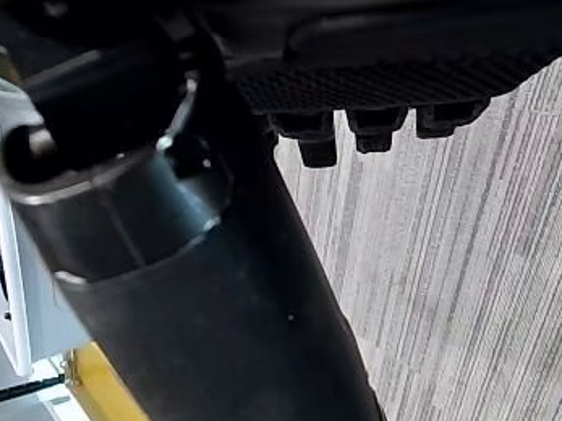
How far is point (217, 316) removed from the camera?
6.3cm

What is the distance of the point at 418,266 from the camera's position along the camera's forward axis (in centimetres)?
79.2

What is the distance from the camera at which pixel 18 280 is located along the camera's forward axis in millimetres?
916

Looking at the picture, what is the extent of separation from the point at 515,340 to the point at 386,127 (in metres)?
0.62

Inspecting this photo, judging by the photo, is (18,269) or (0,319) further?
(0,319)

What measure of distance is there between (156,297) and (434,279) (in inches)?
29.93

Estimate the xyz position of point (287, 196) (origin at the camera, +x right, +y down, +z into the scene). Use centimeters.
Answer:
(0.1, -0.2, 7.3)

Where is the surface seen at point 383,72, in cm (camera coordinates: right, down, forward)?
(1.6, -2.1, 7.7)

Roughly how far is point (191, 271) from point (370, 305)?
0.86 meters

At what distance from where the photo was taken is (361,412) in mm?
75

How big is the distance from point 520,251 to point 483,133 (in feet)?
0.58

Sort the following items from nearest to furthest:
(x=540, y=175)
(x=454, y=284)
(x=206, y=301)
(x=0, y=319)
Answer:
(x=206, y=301)
(x=540, y=175)
(x=454, y=284)
(x=0, y=319)

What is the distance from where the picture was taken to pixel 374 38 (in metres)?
0.07

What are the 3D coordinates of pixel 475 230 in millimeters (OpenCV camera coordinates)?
(290, 29, 709)

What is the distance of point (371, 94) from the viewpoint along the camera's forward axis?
0.285 ft

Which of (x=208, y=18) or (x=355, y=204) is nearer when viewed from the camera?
(x=208, y=18)

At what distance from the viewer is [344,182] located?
91.8 cm

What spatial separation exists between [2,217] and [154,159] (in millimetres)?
932

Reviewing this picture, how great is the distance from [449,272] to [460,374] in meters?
0.17

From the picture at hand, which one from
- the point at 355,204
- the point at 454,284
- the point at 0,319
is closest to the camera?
the point at 454,284

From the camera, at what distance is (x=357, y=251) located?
903 mm

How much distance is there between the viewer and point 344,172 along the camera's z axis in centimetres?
91.5
